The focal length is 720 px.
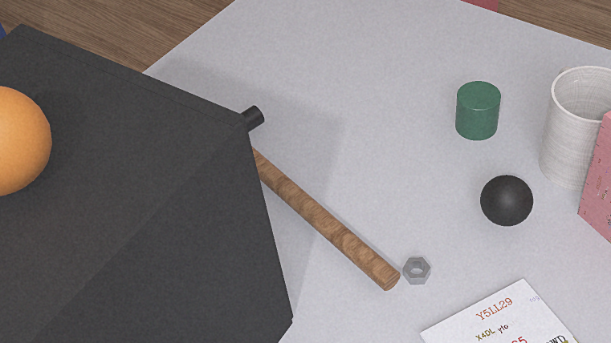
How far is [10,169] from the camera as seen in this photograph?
47.1 cm

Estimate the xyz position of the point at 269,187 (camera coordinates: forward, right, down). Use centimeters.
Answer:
(86.4, -4.3, 2.0)

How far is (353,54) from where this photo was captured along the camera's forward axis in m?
1.025

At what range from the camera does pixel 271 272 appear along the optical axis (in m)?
0.665

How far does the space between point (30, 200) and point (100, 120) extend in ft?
0.274

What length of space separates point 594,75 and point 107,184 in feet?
1.832

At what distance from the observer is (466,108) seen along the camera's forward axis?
0.857 m

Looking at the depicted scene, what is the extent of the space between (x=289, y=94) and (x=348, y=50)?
119mm

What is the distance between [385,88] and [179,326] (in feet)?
1.686

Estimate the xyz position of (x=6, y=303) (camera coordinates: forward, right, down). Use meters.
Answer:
(0.448, -0.184, 0.082)

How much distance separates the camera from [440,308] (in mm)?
741

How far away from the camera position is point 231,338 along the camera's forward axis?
0.645m

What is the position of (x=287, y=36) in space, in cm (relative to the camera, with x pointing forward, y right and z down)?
(107.1, -2.8, -20.2)

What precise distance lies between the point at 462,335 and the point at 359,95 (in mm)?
380

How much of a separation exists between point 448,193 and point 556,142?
0.134 meters

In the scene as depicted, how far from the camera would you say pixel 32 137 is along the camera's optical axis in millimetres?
478

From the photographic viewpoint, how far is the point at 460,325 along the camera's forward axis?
0.713 m

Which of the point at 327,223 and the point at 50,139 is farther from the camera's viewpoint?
the point at 327,223

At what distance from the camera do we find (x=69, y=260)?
464 millimetres
